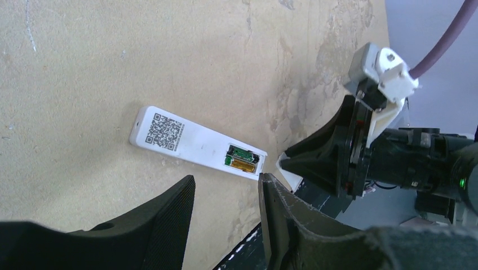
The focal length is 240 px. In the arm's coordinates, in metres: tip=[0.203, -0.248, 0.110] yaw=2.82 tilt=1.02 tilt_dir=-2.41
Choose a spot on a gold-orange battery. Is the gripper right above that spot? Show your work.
Gold-orange battery: at (233, 162)
Spot straight below the gripper: (164, 161)
Gap right in the image ≈ 0.066 m
Gap up in the image ≈ -0.003 m
Image right, in the arm's axes = (cos(yaw), sin(yaw)) = (cos(2.82), sin(2.82)) = (-0.949, 0.316)
Image up, in the arm's axes = (-sin(yaw), cos(yaw)) = (-0.316, -0.949)
Move = gap right · image right + gap up · image up = 0.066 · (-0.949, 0.316) + (-0.003) · (-0.316, -0.949) = (-0.062, 0.024) m
Target = tip + move = (0.203, -0.248) + (-0.062, 0.024) = (0.141, -0.224) m
Distance to move = √((-0.062)² + 0.024²) = 0.066 m
Lined up (within 0.02 m)? 0.066 ≥ 0.02, so no
